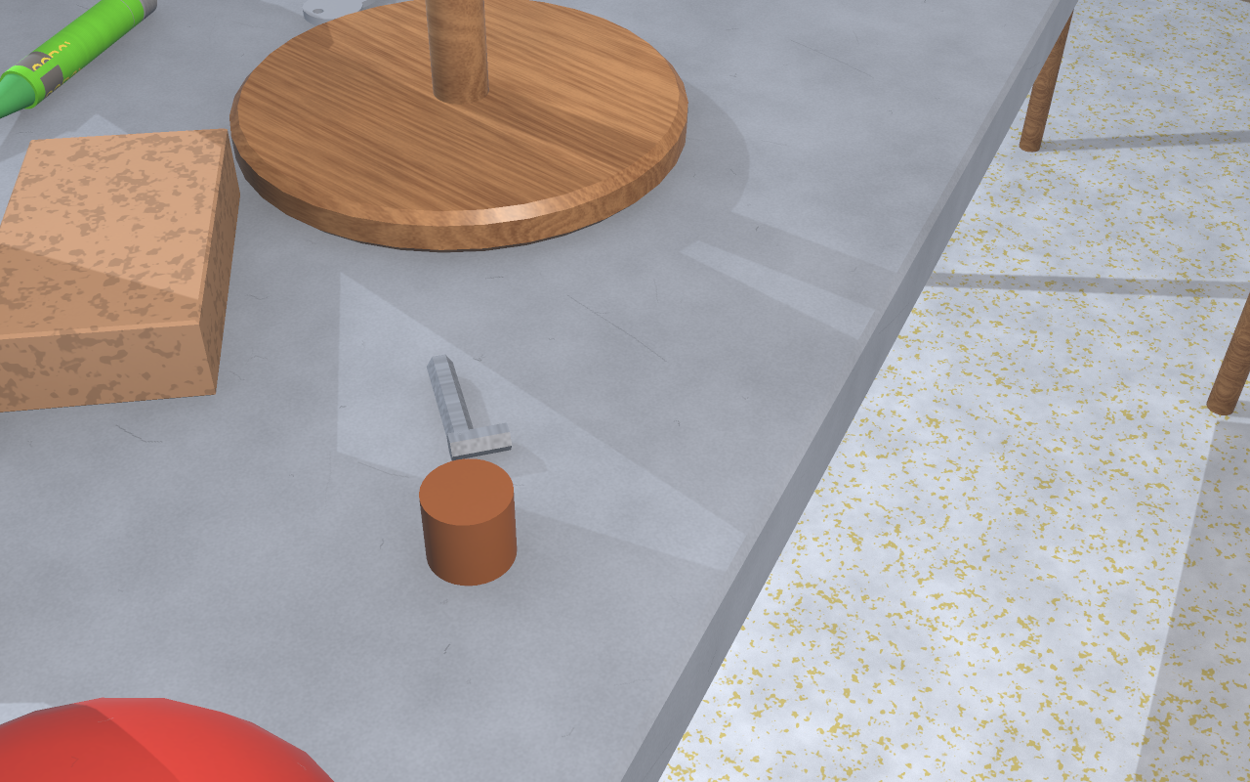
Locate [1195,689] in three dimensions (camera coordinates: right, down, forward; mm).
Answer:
(487, 255, 1158)

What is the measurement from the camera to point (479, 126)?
413mm

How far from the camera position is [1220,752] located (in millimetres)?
1111

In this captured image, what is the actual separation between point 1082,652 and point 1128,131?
952mm

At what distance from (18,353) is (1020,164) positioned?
165.3cm

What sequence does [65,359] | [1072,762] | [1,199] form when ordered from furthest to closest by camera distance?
[1072,762]
[1,199]
[65,359]

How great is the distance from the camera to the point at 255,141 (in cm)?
40.5

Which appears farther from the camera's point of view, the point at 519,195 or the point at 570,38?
the point at 570,38

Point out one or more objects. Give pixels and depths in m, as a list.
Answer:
- box (116, 269): 0.338 m
- hex key (459, 415): 0.325 m

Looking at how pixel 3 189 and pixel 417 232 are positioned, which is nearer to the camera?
pixel 417 232

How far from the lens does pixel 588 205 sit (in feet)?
1.276

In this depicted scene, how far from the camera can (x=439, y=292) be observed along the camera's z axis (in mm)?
372

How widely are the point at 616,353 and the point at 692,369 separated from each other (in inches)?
0.81

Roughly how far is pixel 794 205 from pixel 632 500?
134mm

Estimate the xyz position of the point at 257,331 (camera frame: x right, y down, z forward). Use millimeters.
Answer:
(-97, -16, 358)

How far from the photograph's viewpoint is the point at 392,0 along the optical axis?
1.676ft

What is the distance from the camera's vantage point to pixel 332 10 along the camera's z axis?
0.496m

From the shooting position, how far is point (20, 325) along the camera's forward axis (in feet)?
1.052
